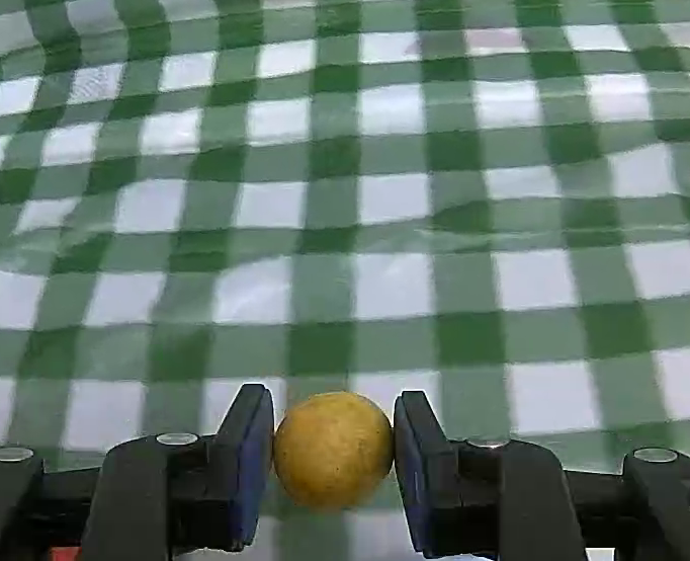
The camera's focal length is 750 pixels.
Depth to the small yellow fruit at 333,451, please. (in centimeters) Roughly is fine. 13
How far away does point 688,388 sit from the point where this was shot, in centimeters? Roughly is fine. 28
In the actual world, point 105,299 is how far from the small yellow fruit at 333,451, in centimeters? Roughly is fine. 24
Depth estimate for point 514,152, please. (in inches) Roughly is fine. 15
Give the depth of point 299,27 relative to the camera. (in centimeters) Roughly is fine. 45
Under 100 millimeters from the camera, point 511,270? No
